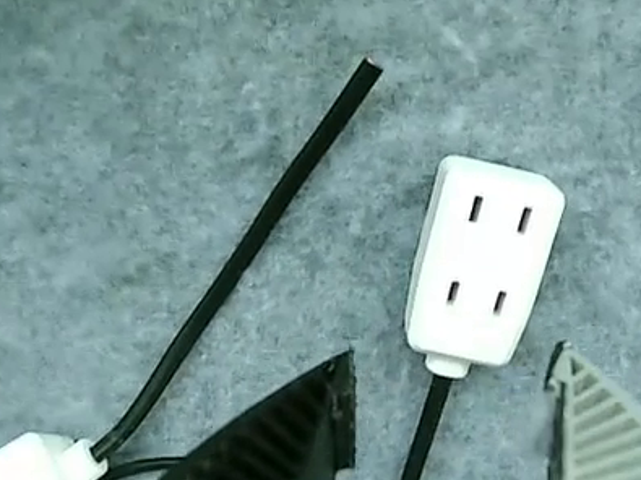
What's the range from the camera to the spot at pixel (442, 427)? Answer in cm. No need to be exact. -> 21
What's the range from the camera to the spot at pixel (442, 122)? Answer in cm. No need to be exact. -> 18
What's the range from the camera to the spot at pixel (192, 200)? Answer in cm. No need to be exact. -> 19
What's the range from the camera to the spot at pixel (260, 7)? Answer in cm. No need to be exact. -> 18
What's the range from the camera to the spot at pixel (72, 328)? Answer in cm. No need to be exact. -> 21
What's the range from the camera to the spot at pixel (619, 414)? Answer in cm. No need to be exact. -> 10
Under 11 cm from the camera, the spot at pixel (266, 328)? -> Nope
